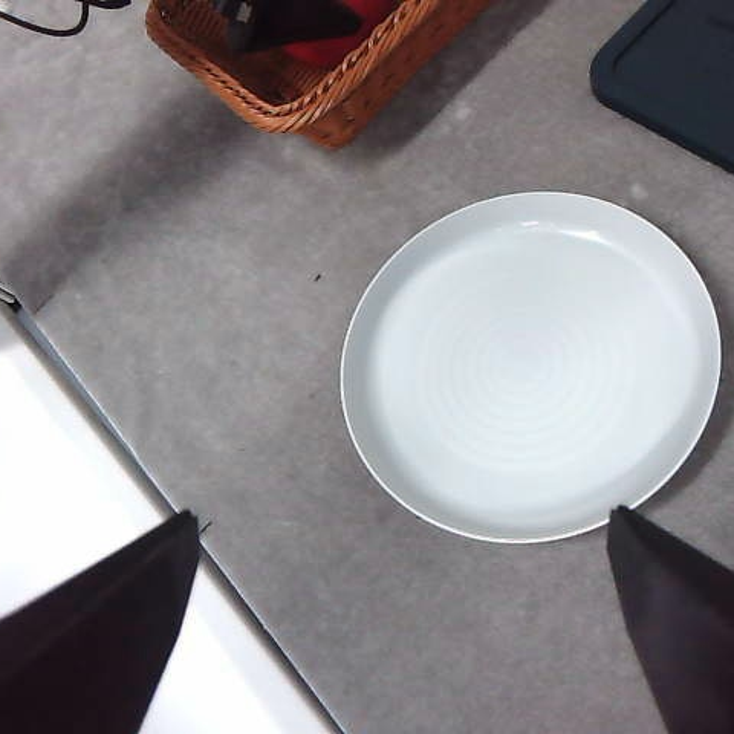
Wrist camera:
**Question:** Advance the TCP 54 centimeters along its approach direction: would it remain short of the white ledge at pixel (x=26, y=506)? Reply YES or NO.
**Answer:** NO

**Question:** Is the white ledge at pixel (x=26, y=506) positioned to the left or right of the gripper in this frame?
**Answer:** Left.

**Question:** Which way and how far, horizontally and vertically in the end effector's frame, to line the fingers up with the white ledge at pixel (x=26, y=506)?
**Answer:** Left 23.4 centimeters / down 16.6 centimeters.

